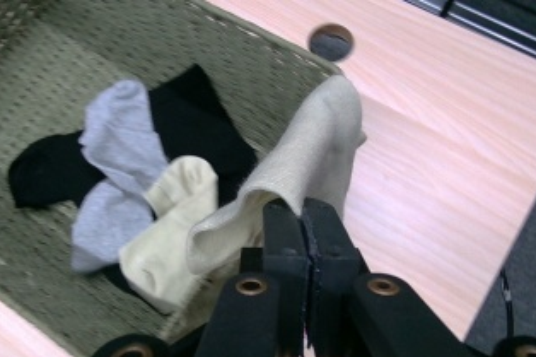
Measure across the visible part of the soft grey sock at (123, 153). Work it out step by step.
Actual span ≈ 18.3 cm
Edge pixels: (113, 261), (130, 81)
Span in the image = sqrt((130 - 113)^2 + (261 - 81)^2) = 181 px
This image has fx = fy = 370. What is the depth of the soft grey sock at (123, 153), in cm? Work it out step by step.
Distance = focal length * actual span / span in the image = 370 * 18.3 / 181 = 37.4 cm
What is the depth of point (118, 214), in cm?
34.3
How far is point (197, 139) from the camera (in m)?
0.372
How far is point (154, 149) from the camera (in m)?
0.372
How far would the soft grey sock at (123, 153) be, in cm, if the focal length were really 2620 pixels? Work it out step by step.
Distance = focal length * actual span / span in the image = 2620 * 18.3 / 181 = 264.9 cm
